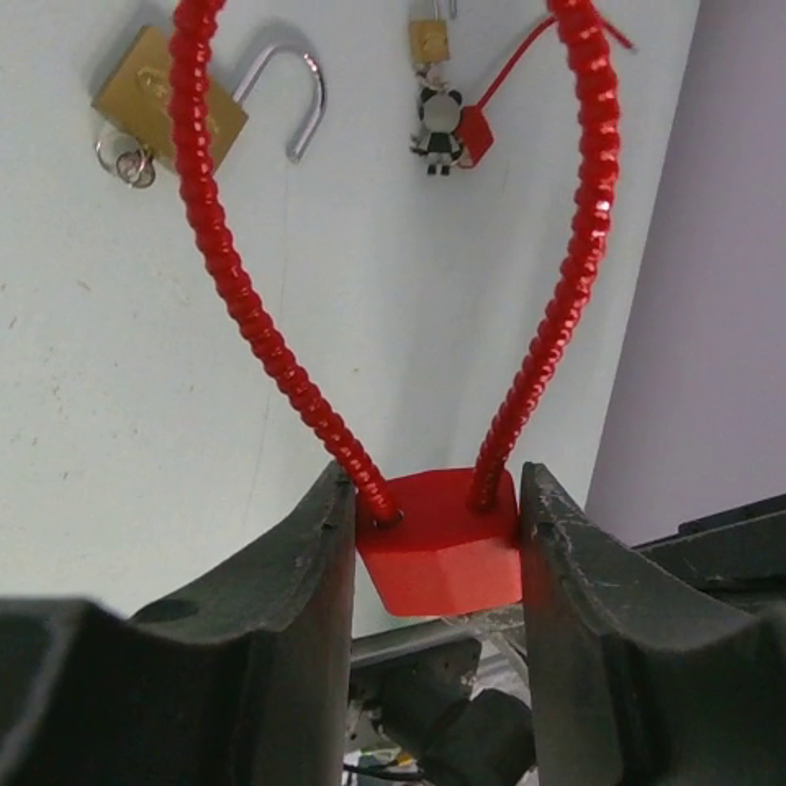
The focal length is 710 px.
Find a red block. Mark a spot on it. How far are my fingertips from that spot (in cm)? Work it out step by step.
Where the fingertips would meet: at (448, 484), depth ≈ 14.9 cm
Red block: at (438, 557), depth ≈ 13.6 cm
Ahead = object depth − fingertip depth = 13.6 − 14.9 = -1.3 cm
Right of the fingertips ≈ -0.2 cm
Down from the fingertips ≈ 1.3 cm
Total distance = √(ahead² + right² + down²) = √((-1.3)² + (-0.2)² + 1.3²) = 1.8 cm
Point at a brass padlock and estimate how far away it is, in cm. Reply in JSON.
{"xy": [130, 102], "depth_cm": 34.3}
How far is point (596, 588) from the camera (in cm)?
8.3
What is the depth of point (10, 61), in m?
0.317
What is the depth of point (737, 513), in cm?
22.6
